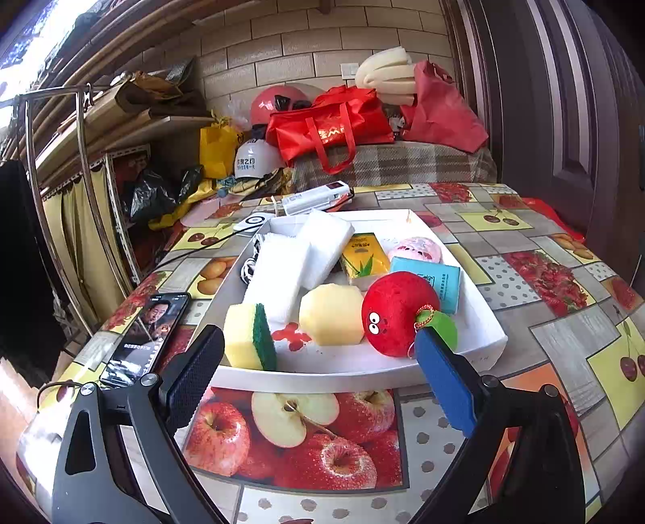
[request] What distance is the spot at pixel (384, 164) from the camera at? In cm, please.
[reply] 75.4
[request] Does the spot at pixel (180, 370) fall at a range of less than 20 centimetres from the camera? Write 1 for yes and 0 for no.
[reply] 1
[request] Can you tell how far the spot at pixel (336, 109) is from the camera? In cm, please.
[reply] 69.2
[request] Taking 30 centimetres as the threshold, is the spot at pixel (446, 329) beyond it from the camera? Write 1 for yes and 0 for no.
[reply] 0
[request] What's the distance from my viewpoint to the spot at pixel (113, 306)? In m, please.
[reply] 0.895
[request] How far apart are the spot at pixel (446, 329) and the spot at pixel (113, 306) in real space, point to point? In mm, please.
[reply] 1330
